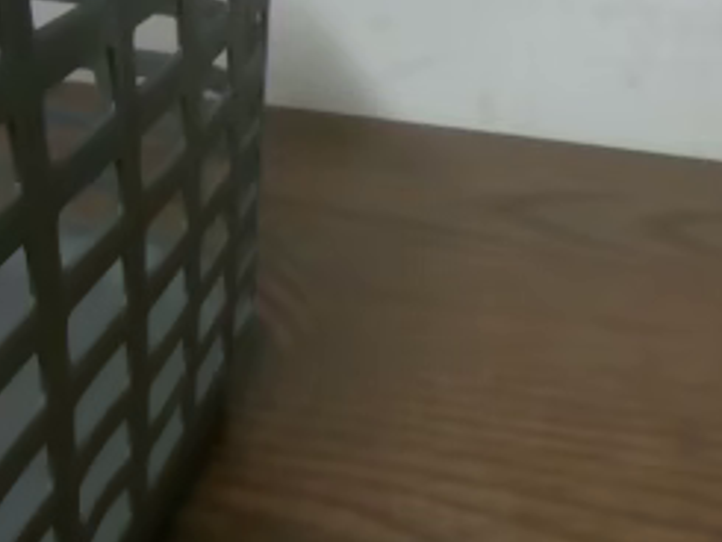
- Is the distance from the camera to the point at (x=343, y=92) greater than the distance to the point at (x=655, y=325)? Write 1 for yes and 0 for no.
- 1
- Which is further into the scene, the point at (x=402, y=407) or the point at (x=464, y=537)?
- That's the point at (x=402, y=407).
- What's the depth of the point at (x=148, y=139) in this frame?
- The depth is 26.0cm.
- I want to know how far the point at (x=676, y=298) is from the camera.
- 43.0cm.
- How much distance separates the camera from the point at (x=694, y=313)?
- Approximately 42.0cm.
